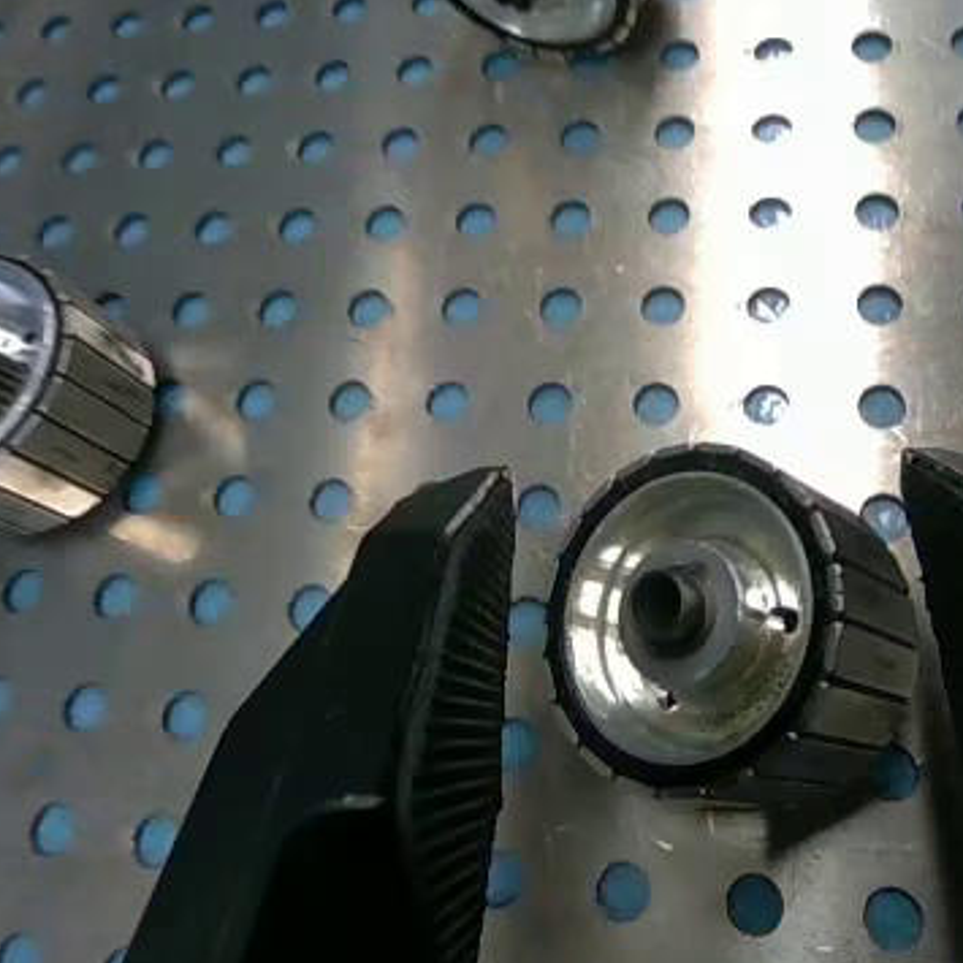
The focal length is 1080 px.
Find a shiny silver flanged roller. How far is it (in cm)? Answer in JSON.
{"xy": [731, 614], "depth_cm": 10.3}
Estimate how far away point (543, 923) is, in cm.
12.5
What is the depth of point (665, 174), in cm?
16.8
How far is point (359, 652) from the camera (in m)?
0.074
